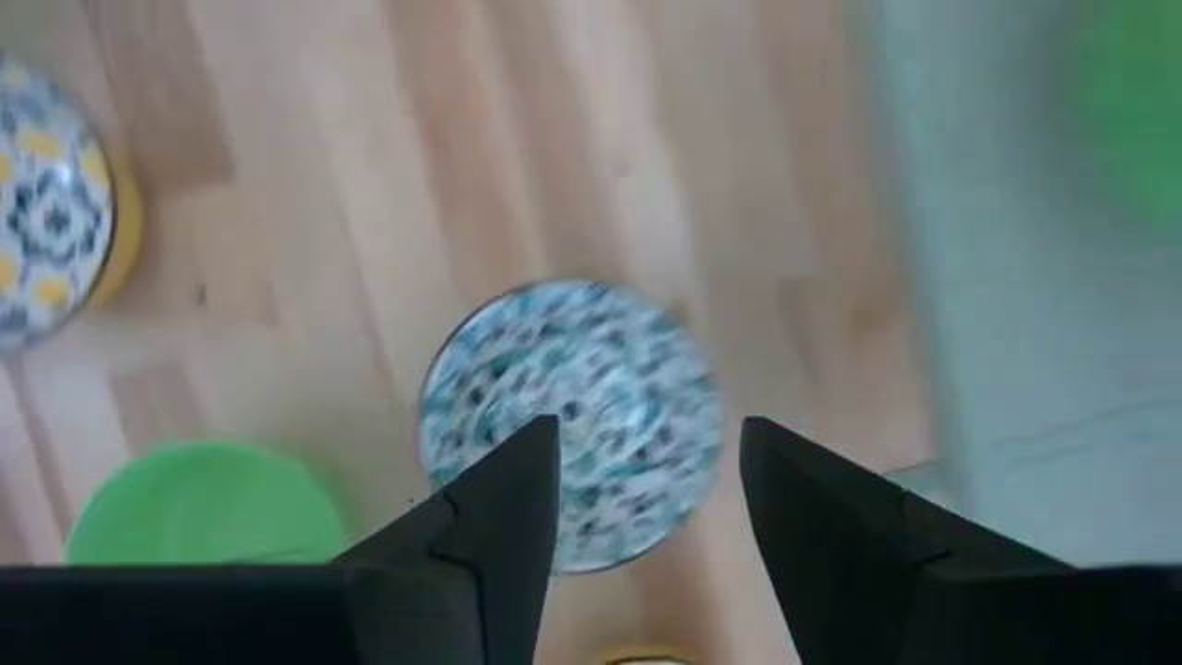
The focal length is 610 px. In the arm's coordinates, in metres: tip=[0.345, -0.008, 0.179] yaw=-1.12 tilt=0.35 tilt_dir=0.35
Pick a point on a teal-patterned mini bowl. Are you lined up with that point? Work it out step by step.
Teal-patterned mini bowl: at (573, 351)
Spot straight below the gripper: (605, 378)
Offset right in the picture ≈ -0.014 m
Offset up in the picture ≈ 0.011 m
Picture right, in the arm's axes = (cos(yaw), sin(yaw)) = (cos(-1.12), sin(-1.12)) = (0.436, -0.900)
Picture up, in the arm's axes = (-sin(yaw), cos(yaw)) = (0.900, 0.436)
Move = offset right · picture right + offset up · picture up = -0.014 · (0.436, -0.900) + 0.011 · (0.900, 0.436) = (0.004, 0.017) m
Target = tip + move = (0.345, -0.008) + (0.004, 0.017) = (0.349, 0.009) m
Distance to move = √(0.004² + 0.017²) = 0.017 m
Lined up (within 0.02 m)? 0.017 < 0.02, so yes
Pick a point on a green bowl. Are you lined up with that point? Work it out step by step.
Green bowl: at (215, 501)
Spot straight below the gripper: (605, 378)
Offset right in the picture ≈ -0.189 m
Offset up in the picture ≈ -0.062 m
Picture right, in the arm's axes = (cos(yaw), sin(yaw)) = (cos(-1.12), sin(-1.12)) = (0.436, -0.900)
Picture up, in the arm's axes = (-sin(yaw), cos(yaw)) = (0.900, 0.436)
Move = offset right · picture right + offset up · picture up = -0.189 · (0.436, -0.900) + (-0.062) · (0.900, 0.436) = (-0.138, 0.143) m
Target = tip + move = (0.345, -0.008) + (-0.138, 0.143) = (0.207, 0.135) m
Distance to move = √((-0.138)² + 0.143²) = 0.199 m
Lined up (within 0.02 m)? 0.199 ≥ 0.02, so no
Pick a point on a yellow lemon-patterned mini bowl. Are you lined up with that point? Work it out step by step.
Yellow lemon-patterned mini bowl: at (63, 257)
Spot straight below the gripper: (605, 378)
Offset right in the picture ≈ -0.250 m
Offset up in the picture ≈ 0.054 m
Picture right, in the arm's axes = (cos(yaw), sin(yaw)) = (cos(-1.12), sin(-1.12)) = (0.436, -0.900)
Picture up, in the arm's axes = (-sin(yaw), cos(yaw)) = (0.900, 0.436)
Move = offset right · picture right + offset up · picture up = -0.250 · (0.436, -0.900) + 0.054 · (0.900, 0.436) = (-0.060, 0.249) m
Target = tip + move = (0.345, -0.008) + (-0.060, 0.249) = (0.285, 0.241) m
Distance to move = √((-0.060)² + 0.249²) = 0.256 m
Lined up (within 0.02 m)? 0.256 ≥ 0.02, so no
